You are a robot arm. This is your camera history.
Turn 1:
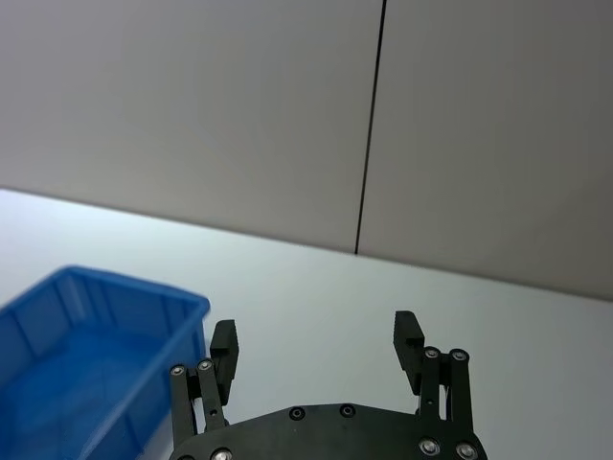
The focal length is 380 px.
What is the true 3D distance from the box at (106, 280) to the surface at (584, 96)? 21.1 in
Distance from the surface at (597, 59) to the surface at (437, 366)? 16.0 in
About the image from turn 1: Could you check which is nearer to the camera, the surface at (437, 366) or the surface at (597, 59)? the surface at (437, 366)
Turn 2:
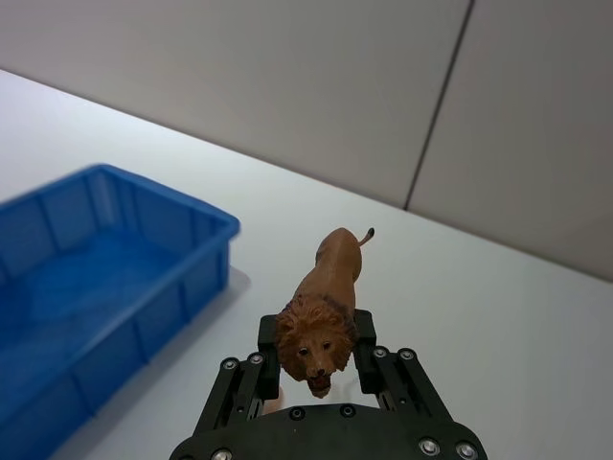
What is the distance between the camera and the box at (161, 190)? 14.0 in
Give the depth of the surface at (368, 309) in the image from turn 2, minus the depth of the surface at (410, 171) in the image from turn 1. -5.2 in
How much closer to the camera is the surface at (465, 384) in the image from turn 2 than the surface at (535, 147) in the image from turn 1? 5.0 in
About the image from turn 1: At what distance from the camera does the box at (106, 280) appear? 15.2 in
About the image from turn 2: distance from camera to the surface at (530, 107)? 15.6 in
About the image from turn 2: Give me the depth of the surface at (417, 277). 16.0 in
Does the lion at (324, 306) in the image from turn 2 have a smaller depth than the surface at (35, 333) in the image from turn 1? yes
